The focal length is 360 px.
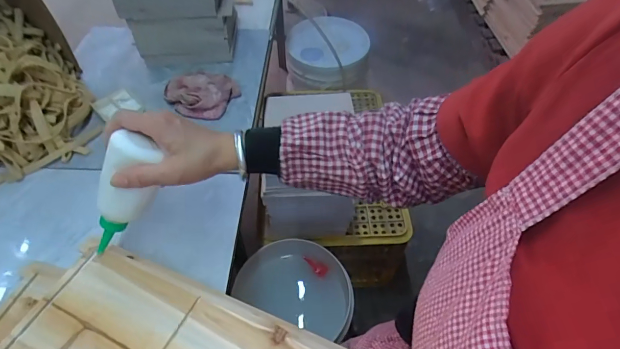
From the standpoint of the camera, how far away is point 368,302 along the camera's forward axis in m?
1.13

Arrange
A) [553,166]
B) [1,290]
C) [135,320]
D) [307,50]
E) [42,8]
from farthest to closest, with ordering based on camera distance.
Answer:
[307,50]
[42,8]
[1,290]
[135,320]
[553,166]

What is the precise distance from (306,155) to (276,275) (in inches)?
21.21

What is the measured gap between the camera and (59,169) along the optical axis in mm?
559

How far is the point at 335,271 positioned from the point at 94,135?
0.55m

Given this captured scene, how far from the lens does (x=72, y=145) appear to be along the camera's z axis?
573mm

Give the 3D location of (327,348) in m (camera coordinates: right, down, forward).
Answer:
(0.018, 0.180, 0.373)

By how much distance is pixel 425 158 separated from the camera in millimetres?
343

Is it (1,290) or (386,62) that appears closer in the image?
(1,290)

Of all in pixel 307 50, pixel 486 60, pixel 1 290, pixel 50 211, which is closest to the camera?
pixel 1 290

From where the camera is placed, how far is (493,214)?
0.23m

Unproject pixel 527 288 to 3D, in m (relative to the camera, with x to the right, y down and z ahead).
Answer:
(0.122, 0.064, 0.202)

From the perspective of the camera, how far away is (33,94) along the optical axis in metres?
0.56

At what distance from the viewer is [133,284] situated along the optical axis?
0.41 metres

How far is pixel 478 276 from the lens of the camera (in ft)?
0.72

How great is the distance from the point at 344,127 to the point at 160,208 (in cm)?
29.5

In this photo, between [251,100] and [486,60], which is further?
[486,60]

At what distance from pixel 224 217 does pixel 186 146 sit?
6.39 inches

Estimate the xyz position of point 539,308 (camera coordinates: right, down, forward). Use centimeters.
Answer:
(12.3, 7.1, 19.2)

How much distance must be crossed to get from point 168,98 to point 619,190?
631mm

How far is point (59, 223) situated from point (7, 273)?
82mm

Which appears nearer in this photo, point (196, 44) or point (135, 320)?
point (135, 320)

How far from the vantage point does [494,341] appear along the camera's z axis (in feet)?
0.60
